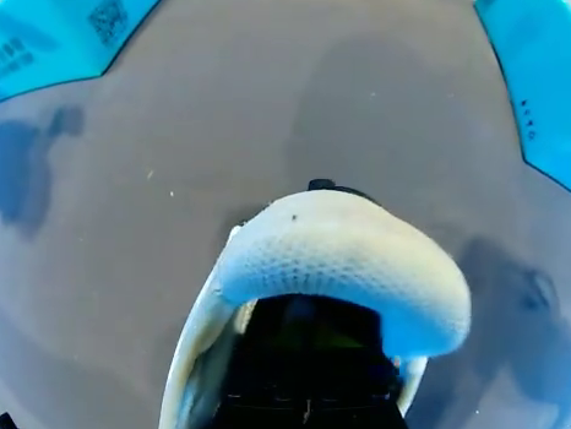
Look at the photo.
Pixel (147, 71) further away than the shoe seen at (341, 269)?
yes
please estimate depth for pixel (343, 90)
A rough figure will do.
169 millimeters
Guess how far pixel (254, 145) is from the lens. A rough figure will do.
158 millimeters
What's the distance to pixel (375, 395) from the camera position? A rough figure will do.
58 millimeters
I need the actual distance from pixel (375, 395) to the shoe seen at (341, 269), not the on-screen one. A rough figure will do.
51 millimeters
